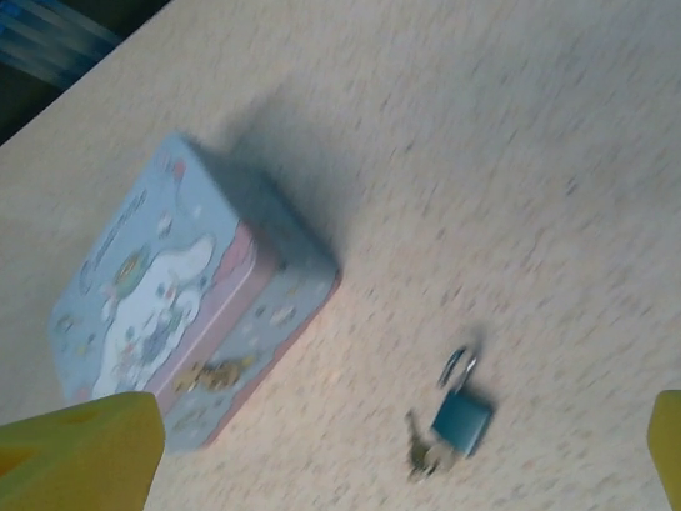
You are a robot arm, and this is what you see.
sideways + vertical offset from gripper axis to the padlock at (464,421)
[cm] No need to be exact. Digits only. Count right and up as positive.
(3, -11)
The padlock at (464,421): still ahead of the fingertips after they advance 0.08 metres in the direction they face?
yep
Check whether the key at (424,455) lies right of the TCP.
yep
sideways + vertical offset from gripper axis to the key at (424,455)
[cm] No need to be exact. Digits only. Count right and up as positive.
(1, -14)
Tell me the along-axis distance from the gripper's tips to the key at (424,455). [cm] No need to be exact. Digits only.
11
